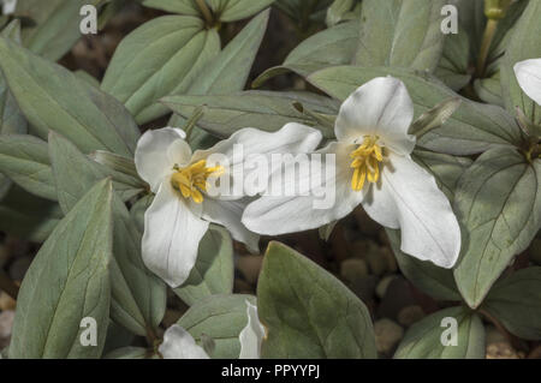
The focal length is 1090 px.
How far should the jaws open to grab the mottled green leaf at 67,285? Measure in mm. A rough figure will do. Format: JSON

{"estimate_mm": 20}

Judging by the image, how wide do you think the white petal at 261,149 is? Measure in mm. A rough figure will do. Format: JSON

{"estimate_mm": 15}

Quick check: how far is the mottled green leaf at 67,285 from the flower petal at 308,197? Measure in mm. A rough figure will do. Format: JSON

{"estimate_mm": 59}

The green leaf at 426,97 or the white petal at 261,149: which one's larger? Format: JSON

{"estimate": "green leaf"}

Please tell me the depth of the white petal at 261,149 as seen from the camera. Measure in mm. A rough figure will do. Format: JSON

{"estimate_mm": 260}

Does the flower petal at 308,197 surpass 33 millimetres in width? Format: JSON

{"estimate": false}

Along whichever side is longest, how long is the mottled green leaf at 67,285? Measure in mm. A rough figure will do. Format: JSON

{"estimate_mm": 43}

